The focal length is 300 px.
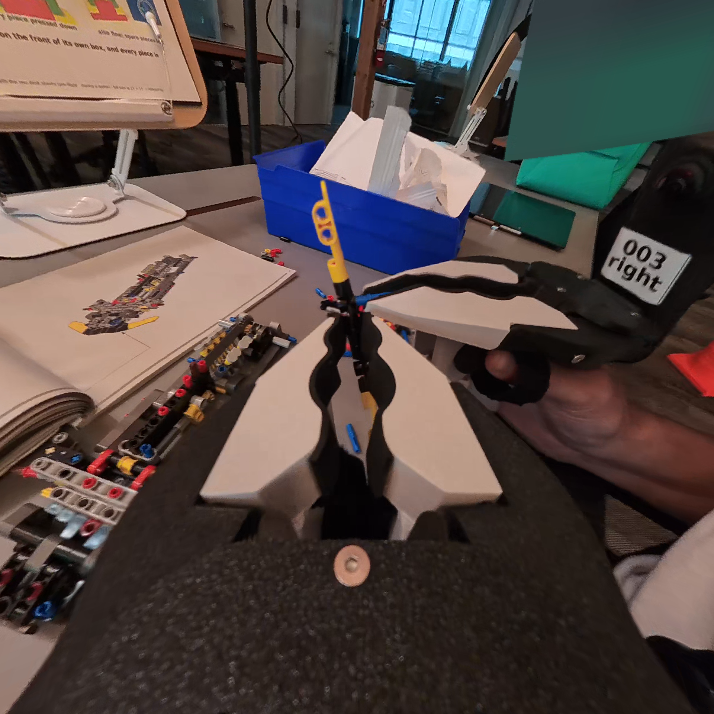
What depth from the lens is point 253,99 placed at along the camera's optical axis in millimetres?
632

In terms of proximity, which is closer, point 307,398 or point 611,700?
point 611,700

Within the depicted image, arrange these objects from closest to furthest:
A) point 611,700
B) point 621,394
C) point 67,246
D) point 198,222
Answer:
1. point 611,700
2. point 621,394
3. point 67,246
4. point 198,222

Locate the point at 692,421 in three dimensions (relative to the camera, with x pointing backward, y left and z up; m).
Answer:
(-1.372, -1.539, -0.296)

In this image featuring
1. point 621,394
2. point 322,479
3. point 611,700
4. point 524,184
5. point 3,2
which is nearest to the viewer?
point 611,700

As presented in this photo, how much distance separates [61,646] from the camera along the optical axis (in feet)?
0.146

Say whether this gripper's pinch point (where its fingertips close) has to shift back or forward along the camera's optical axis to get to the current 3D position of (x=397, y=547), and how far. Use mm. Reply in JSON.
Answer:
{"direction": "back", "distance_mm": 101}

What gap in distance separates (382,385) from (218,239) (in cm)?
42.8

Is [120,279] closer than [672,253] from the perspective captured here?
No

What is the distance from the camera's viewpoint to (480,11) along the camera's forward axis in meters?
4.870

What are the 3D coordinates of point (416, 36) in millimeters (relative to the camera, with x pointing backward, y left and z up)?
(-4981, -992, 5333)

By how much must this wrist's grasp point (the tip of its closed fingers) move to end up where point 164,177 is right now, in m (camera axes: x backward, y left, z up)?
(-0.403, 0.356, 0.318)

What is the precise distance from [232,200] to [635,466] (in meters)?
0.635

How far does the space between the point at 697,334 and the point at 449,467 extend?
9.568 feet

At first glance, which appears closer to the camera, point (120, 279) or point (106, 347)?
point (106, 347)

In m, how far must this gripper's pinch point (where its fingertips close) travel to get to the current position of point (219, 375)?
0.134

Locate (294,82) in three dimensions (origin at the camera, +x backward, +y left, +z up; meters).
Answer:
(-4.116, 0.856, 3.773)

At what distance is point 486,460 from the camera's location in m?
0.072

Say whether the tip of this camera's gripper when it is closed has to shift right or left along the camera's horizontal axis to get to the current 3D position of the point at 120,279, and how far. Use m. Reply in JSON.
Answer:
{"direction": "left", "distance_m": 0.258}

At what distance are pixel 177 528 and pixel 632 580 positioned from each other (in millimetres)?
296

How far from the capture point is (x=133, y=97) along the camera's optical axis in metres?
0.334

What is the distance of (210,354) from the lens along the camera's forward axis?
0.773ft

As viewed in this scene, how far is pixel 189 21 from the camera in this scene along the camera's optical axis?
2.994 meters

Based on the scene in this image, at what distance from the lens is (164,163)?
2.388 m

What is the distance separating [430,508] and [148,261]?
0.425 metres

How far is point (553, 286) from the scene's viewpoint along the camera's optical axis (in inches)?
6.64

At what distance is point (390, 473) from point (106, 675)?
0.174ft
